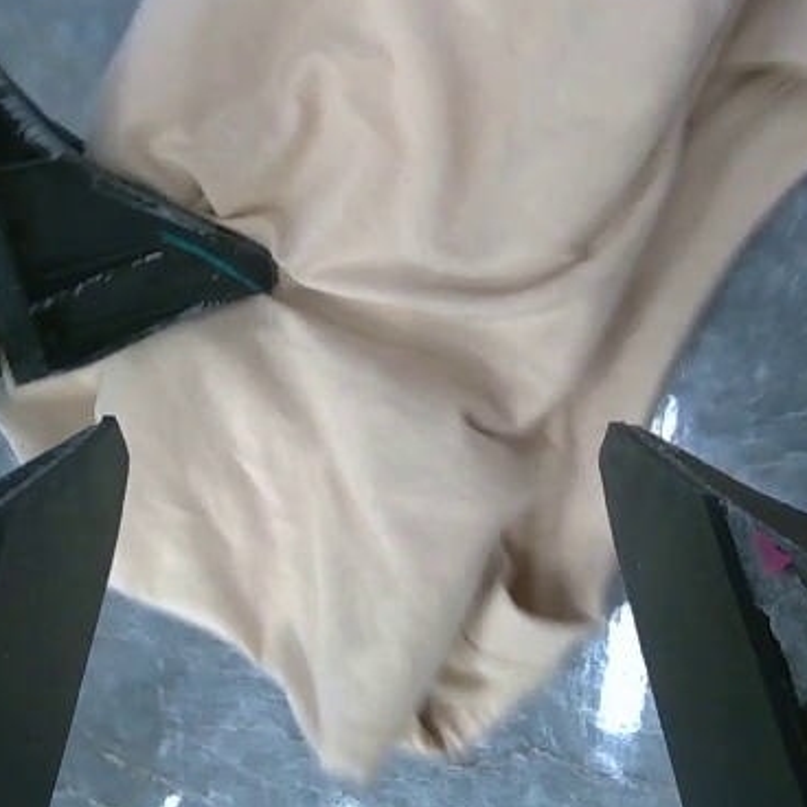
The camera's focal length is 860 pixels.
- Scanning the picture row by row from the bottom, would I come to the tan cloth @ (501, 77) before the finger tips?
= no
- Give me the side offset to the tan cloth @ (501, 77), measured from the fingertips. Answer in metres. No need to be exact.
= right: 0.04
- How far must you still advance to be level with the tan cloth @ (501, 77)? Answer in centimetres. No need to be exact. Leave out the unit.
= 12
